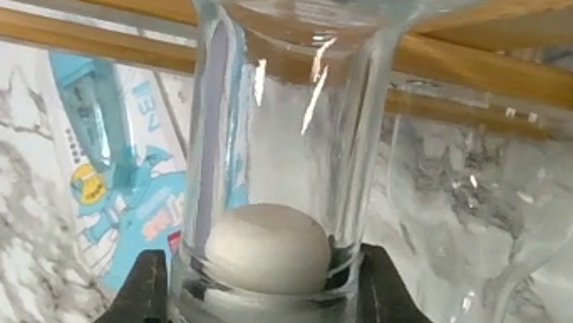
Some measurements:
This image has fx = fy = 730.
- How far would I have to move to get from the point at (x=205, y=99) to the point at (x=146, y=9) in a straight line, in inches? Just the number.
= 1.4
- When you look at this picture and think about how far things are from the camera, which would you say is nearer, the point at (x=104, y=278) or the point at (x=205, y=99)?
= point at (x=205, y=99)
- Along the viewing direction, how far away is the point at (x=118, y=144), in inches? Just the number.
= 15.4
- Judging by depth only, is the point at (x=180, y=310) nearer to the viewer than the point at (x=146, y=9)? True or false?
= true
- Estimate how far from the lens the point at (x=352, y=64) is. (Unit: inches) Just the number.
= 4.2
- Along the viewing direction, how far away is the point at (x=121, y=149), in inches? Just the number.
= 15.4
- The point at (x=104, y=278) from the point at (x=118, y=144), distance, in inches? Just the number.
= 2.8
